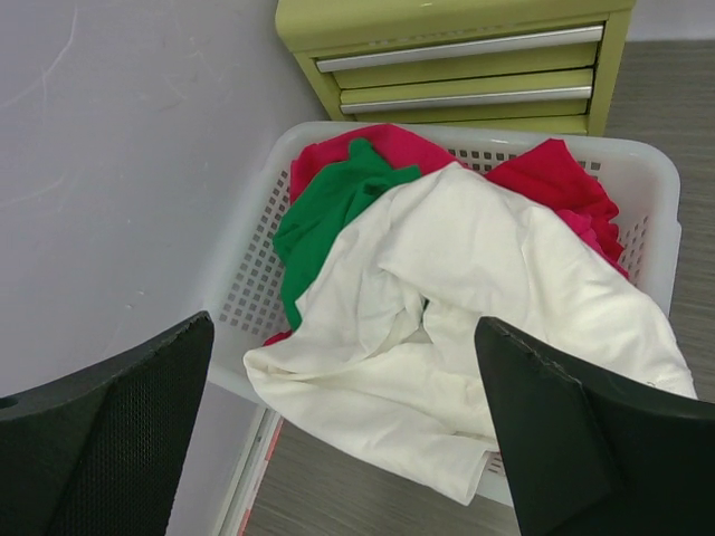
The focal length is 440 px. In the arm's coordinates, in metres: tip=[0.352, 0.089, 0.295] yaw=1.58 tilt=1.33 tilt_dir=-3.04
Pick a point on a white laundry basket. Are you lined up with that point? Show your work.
White laundry basket: at (639, 178)
Going straight down, the gripper lands at: (441, 400)
Offset right in the image ≈ 0.157 m
Offset up in the image ≈ 0.145 m
Image right, in the arm's axes = (cos(yaw), sin(yaw)) = (cos(1.58), sin(1.58)) = (-0.009, 1.000)
Image up, in the arm's axes = (-sin(yaw), cos(yaw)) = (-1.000, -0.009)
Move = offset right * image right + offset up * image up = 0.157 * (-0.009, 1.000) + 0.145 * (-1.000, -0.009) = (-0.146, 0.156) m
Goal = tip + move = (0.352, 0.089) + (-0.146, 0.156) = (0.206, 0.245) m
Length of the move = sqrt((-0.146)^2 + 0.156^2) = 0.214 m
Lined up (within 0.02 m)? 0.214 >= 0.02, so no
